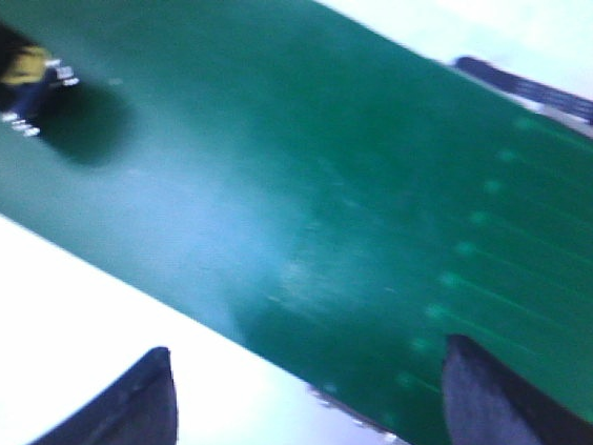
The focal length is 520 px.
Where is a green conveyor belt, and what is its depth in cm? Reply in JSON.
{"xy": [302, 183], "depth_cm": 21.7}
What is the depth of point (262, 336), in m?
0.209
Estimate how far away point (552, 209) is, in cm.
21.9
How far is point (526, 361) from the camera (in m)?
0.211
